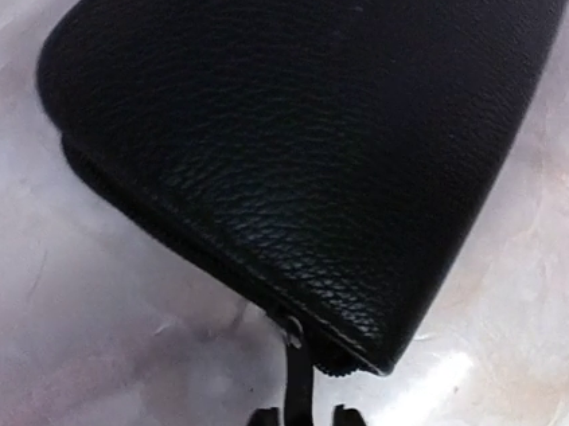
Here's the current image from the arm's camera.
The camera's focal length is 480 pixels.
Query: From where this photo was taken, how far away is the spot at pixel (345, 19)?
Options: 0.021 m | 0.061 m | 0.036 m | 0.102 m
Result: 0.102 m
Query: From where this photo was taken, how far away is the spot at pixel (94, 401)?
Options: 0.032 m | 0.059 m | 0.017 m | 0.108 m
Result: 0.108 m
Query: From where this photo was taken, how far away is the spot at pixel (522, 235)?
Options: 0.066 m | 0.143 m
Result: 0.143 m
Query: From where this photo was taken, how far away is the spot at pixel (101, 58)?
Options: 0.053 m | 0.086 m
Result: 0.086 m
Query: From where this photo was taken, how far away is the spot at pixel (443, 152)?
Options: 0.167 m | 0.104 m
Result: 0.104 m
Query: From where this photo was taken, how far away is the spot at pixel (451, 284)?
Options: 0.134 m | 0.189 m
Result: 0.134 m
